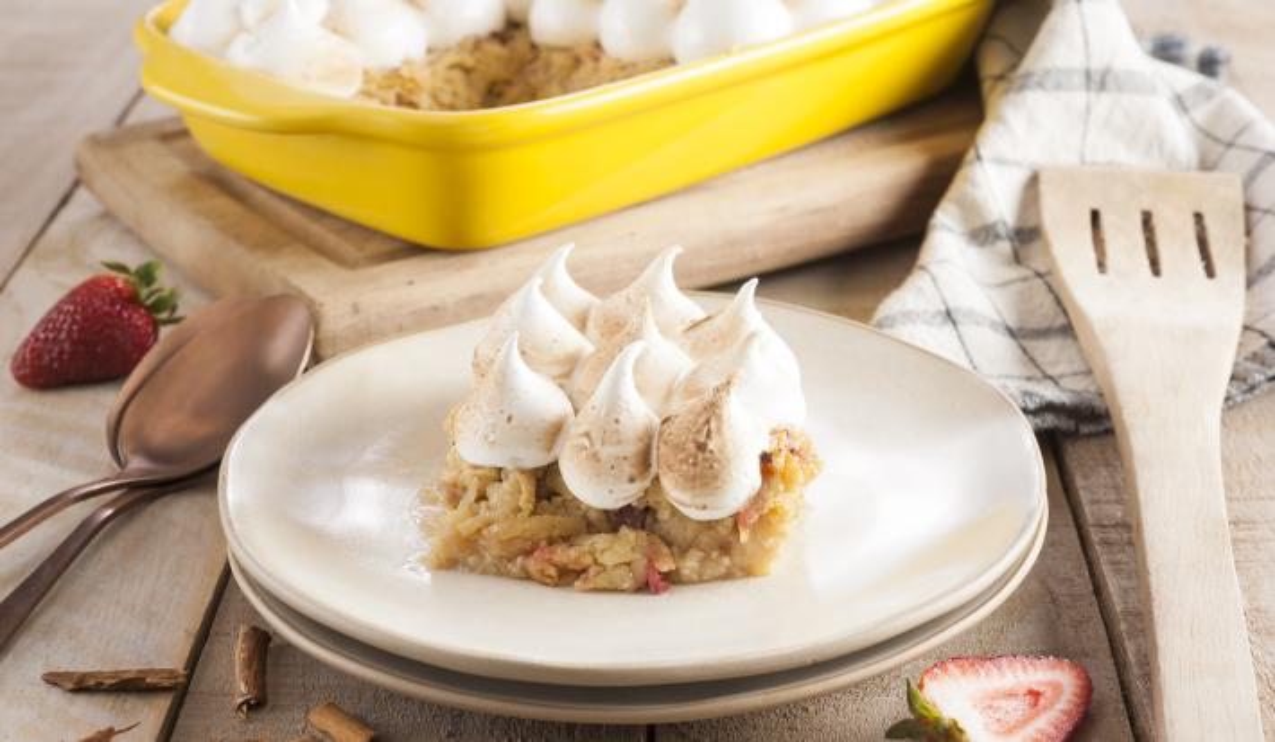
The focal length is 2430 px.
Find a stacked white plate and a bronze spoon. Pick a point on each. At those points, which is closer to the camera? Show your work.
Stacked white plate: at (638, 654), depth ≈ 51.1 cm
Bronze spoon: at (162, 356), depth ≈ 66.6 cm
Compare the depths: 51.1 < 66.6
Closer to the camera: stacked white plate
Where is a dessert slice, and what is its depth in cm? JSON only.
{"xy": [620, 444], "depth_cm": 55.2}
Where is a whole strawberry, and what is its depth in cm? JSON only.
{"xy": [97, 329], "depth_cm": 69.6}
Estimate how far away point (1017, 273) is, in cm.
73.4
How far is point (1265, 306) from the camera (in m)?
0.703
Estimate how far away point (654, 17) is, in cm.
76.5
